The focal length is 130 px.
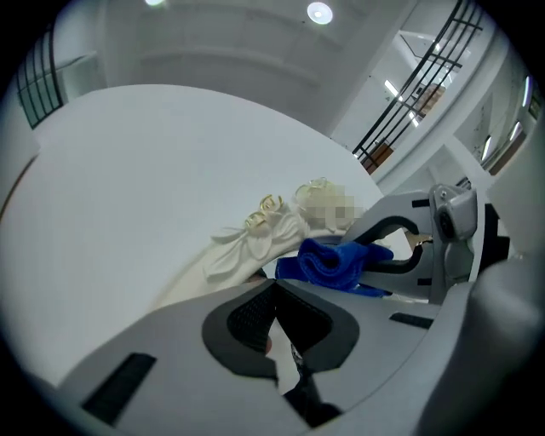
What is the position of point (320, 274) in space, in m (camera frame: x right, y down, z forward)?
(0.043, 0.055, 0.108)

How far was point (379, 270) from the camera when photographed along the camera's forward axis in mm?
99

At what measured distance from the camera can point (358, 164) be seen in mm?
556

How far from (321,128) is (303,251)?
425.6cm

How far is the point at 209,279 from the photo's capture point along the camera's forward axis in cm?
9.1

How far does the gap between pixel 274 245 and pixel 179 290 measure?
9.4 cm

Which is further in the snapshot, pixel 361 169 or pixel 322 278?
pixel 361 169

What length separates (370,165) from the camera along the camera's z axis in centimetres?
217.5

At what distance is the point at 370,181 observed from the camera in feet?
1.597

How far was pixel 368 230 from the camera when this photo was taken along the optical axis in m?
0.113

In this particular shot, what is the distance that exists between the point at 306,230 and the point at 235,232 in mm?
81

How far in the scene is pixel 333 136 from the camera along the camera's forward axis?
332.1 cm

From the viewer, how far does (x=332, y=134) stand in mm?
3310

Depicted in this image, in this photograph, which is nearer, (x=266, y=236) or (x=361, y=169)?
(x=266, y=236)

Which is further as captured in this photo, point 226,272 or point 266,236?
point 266,236

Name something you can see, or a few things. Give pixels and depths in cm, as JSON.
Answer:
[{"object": "cloth", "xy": [336, 262], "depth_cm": 10.1}]

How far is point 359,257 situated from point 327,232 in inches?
2.36

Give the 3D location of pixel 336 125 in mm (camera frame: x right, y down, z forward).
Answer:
(1801, -2583, 3030)
